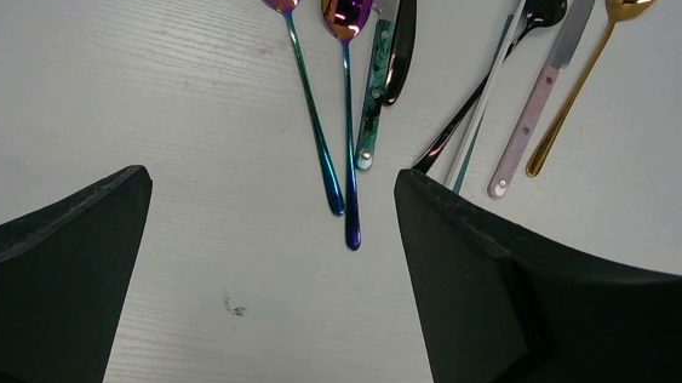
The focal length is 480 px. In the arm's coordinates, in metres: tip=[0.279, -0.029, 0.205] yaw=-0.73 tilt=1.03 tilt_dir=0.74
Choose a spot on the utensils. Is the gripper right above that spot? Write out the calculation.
Utensils: at (408, 7)
Where the gripper would land: (238, 183)
Error right in the picture ~ 0.126 m
Error up in the picture ~ 0.135 m
Picture right, in the arm's axes = (cos(yaw), sin(yaw)) = (cos(-0.73), sin(-0.73)) = (0.745, -0.667)
Picture up, in the arm's axes = (-sin(yaw), cos(yaw)) = (0.667, 0.745)
Move = error right * picture right + error up * picture up = 0.126 * (0.745, -0.667) + 0.135 * (0.667, 0.745) = (0.184, 0.017) m
Goal = tip + move = (0.279, -0.029) + (0.184, 0.017) = (0.463, -0.012) m
Length of the move = sqrt(0.184**2 + 0.017**2) = 0.185 m
Lined up (within 0.02 m)? 0.185 >= 0.02, so no
